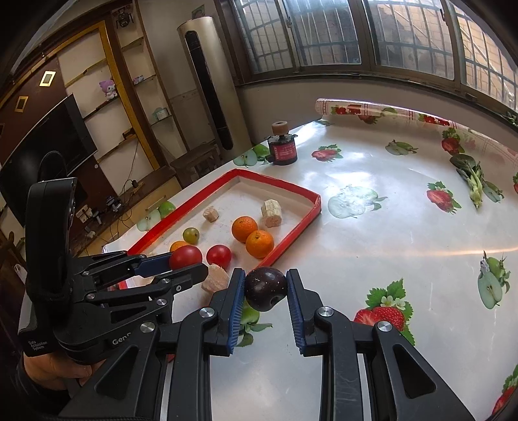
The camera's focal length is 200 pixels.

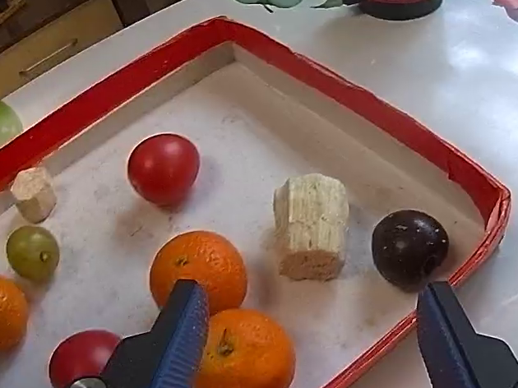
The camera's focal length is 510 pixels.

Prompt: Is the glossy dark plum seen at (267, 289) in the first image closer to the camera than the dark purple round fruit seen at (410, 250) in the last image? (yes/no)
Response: yes

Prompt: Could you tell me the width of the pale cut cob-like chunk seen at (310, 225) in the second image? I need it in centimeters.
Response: 2.6 cm

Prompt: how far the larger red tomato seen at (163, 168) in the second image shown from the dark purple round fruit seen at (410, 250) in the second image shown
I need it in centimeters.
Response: 11.2 cm

